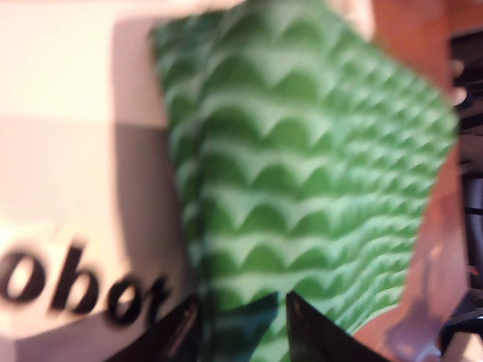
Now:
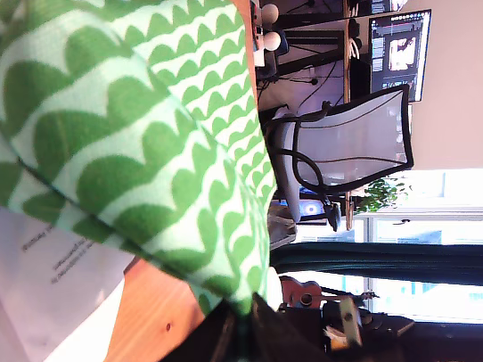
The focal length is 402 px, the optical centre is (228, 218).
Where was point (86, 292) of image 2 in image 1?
hidden
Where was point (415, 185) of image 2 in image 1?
out of view
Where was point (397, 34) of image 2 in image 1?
out of view
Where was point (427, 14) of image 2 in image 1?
out of view
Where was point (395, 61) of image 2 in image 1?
out of view
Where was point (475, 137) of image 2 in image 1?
out of view
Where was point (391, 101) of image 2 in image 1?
out of view
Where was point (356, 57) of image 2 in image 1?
out of view
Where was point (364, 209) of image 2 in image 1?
out of view
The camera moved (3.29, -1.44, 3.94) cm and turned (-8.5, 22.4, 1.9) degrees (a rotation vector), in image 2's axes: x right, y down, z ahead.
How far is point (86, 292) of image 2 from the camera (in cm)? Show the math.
In image 1: hidden, so can't triangulate
Depth by eye: about 20.4 cm
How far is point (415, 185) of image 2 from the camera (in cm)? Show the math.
In image 1: out of view, so can't triangulate
Depth by eye: about 352.2 cm
